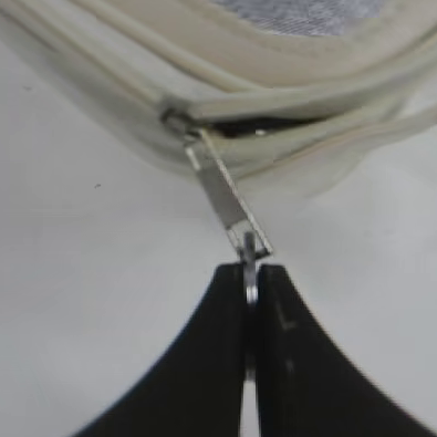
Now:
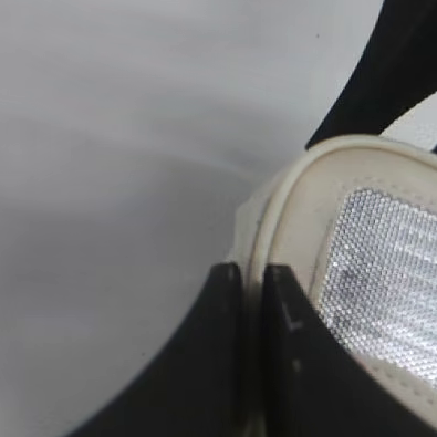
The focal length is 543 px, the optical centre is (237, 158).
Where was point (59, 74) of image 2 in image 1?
out of view
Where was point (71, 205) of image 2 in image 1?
out of view
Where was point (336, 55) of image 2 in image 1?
out of view
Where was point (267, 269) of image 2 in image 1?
on the gripper
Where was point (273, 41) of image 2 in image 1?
out of view
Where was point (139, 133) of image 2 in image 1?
out of view
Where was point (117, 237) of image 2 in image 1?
out of view
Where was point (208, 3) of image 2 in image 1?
out of view
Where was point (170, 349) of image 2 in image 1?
on the gripper
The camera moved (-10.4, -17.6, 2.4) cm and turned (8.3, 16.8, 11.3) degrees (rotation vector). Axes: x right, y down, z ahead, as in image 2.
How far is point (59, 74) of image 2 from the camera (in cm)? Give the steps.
Same point in image 1: out of view, so can't triangulate
Estimated depth ≈ 27.4 cm
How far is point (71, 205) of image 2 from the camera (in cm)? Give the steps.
Same point in image 1: out of view, so can't triangulate
Estimated depth ≈ 24.9 cm
